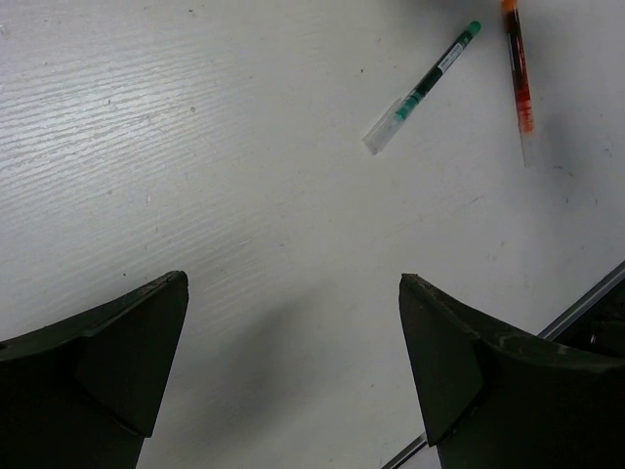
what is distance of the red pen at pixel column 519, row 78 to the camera 326 mm
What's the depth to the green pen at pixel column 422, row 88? 280 mm
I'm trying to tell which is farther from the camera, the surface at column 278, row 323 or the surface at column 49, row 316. the surface at column 278, row 323
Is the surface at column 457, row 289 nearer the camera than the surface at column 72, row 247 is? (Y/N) N
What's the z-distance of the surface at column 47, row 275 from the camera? 192 mm
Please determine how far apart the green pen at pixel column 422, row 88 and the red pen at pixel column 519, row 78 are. 112 mm
